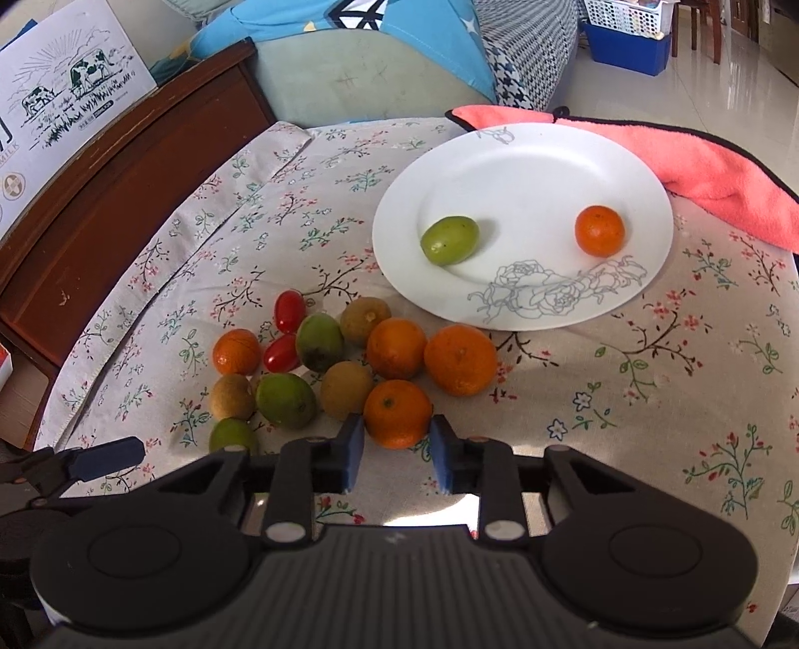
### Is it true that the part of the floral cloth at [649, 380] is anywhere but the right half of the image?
No.

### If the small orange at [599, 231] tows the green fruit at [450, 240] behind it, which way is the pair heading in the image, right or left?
Right.

